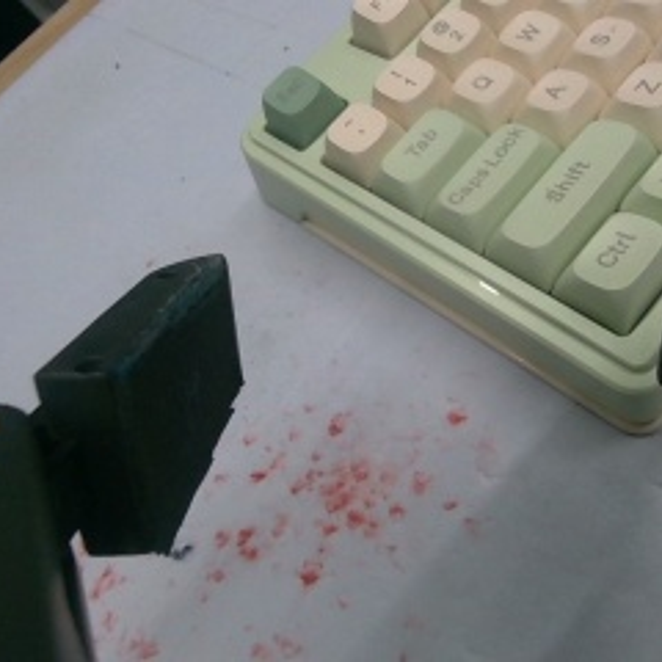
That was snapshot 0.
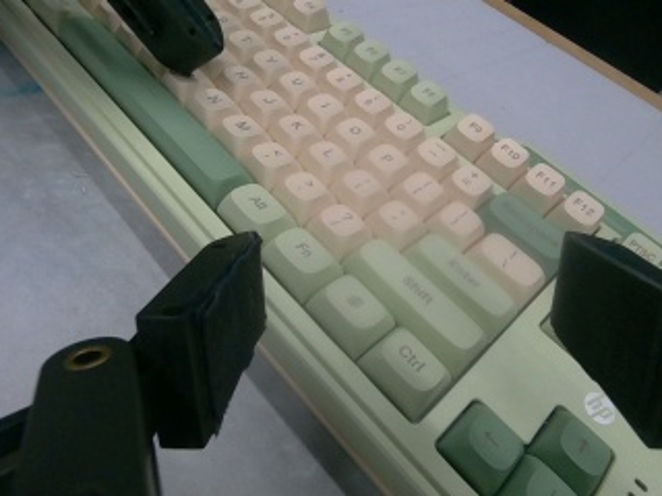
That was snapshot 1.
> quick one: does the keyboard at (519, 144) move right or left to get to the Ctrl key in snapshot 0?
right
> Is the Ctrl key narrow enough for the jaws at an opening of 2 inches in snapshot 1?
yep
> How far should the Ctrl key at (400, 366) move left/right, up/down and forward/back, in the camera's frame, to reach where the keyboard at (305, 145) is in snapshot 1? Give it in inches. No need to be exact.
left 1 inch, up 3 inches, forward 2 inches
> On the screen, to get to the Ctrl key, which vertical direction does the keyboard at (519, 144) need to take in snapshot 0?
down
